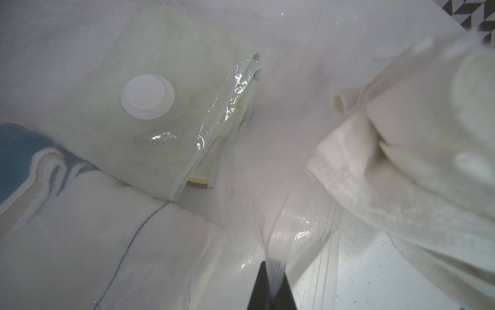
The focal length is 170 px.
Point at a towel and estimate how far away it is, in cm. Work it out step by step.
Pixel: (150, 153)
Edges: (101, 169), (207, 24)
Apparent size = sqrt((207 - 101)^2 + (169 - 24)^2) = 180 px
True size: about 21.7 cm
Depth = focal length * true size / apparent size = 170 * 21.7 / 180 = 20.5 cm
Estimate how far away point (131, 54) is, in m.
0.228
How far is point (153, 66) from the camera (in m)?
0.225
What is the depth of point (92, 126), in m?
0.196
